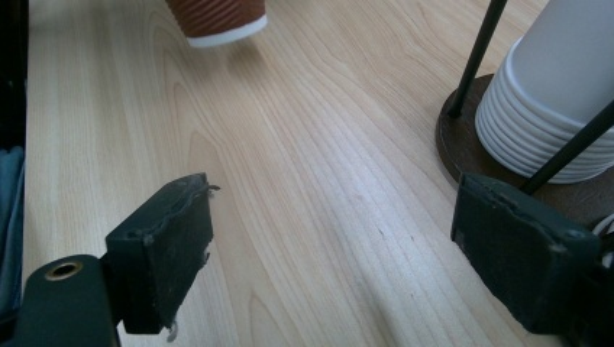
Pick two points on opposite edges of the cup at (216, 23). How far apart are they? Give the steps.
True size ≈ 5.8 cm
Endpoints: (178, 23), (265, 23)
Size in pixels = 265 − 178 = 87 px
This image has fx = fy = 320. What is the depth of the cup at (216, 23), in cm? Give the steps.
Depth = focal length × true size / size in pixels = 320 × 5.8 / 87 = 21.3 cm
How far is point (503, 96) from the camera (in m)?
0.17
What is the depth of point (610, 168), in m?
0.17
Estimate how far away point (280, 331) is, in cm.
16.2
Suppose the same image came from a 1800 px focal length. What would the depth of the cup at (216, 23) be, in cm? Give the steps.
Depth = focal length × true size / size in pixels = 1800 × 5.8 / 87 = 120.0 cm
